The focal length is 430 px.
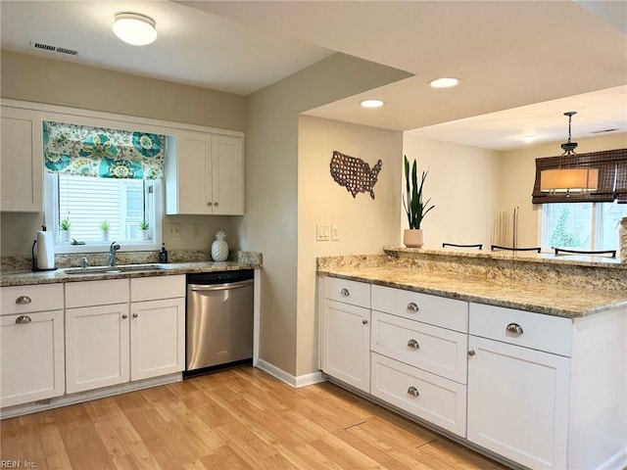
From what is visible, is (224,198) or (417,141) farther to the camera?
(417,141)

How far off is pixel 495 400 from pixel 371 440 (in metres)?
0.73

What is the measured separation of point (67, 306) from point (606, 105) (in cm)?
486

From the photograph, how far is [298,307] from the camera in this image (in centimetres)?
323

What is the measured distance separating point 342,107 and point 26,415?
2.83 meters

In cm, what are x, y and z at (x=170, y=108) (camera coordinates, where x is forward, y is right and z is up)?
(345, -114, 102)

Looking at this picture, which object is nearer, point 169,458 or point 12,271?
point 169,458

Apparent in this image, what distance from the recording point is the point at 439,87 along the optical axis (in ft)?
8.06

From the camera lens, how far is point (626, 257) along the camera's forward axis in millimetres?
2203

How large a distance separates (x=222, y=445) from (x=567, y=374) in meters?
1.76

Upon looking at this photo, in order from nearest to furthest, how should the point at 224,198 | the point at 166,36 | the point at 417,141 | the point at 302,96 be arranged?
the point at 166,36 < the point at 302,96 < the point at 224,198 < the point at 417,141

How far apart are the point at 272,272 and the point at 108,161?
1596mm

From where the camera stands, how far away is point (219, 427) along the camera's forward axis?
2561 millimetres

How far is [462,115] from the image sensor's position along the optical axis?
3088 millimetres

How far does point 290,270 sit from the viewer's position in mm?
3264

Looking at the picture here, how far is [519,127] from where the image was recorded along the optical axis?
16.9 ft

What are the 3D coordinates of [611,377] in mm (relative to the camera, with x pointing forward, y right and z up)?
(2072, 1437, -687)

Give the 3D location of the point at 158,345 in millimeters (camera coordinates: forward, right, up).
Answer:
(3148, -1137, -807)

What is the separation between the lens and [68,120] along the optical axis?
3.05 meters

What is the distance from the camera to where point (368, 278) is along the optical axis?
9.36 ft

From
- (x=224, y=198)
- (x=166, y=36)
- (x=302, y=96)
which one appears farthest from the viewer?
(x=224, y=198)

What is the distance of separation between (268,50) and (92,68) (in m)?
1.35

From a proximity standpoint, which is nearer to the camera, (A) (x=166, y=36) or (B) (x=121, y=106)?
(A) (x=166, y=36)
